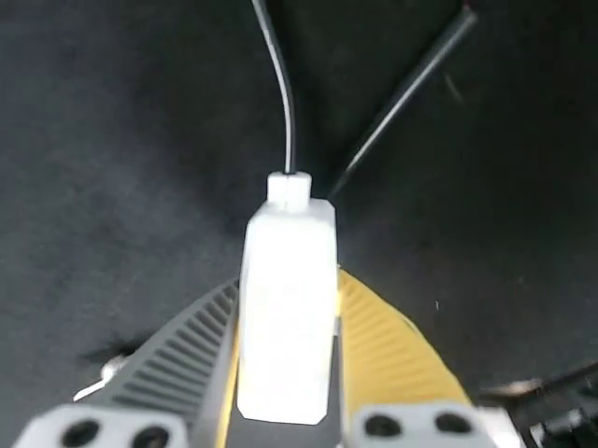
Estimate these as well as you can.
From where the picture was taken, the spot at x=123, y=77 is about 9.1 centimeters away.
The camera sees the white rectangular plug seen at x=287, y=318 at a depth of 10.3 centimeters.
Seen from the camera, the spot at x=249, y=424 lies at a depth of 20.7 centimeters.
Measured from the camera, the spot at x=116, y=157 is 10.3 centimeters away.
The distance between the lens and the spot at x=18, y=396 is 16.7 centimeters.
Looking at the spot at x=135, y=208 and the spot at x=17, y=432, the camera sits closer to the spot at x=135, y=208.
From where the picture was taken, the spot at x=294, y=112 is about 10.1 centimeters away.
